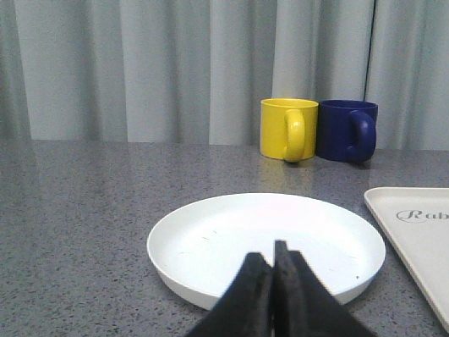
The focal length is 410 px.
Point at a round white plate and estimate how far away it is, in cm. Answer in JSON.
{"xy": [198, 245], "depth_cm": 35.6}
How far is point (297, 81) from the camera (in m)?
0.685
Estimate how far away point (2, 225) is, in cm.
39.0
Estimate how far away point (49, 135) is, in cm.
70.6
